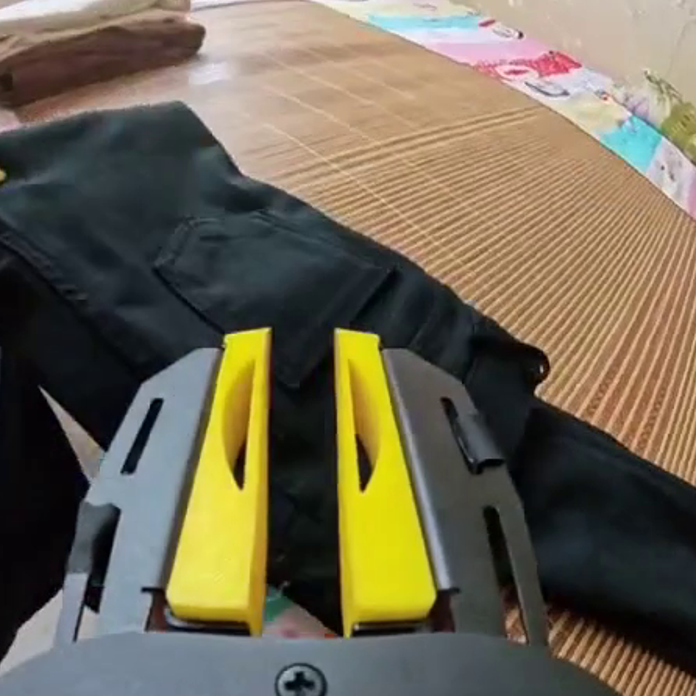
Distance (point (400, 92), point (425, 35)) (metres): 0.479
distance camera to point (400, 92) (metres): 0.580
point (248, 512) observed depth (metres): 0.070
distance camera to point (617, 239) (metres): 0.473
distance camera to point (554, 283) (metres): 0.384
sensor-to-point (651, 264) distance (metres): 0.463
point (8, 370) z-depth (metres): 0.256
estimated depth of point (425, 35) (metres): 0.874
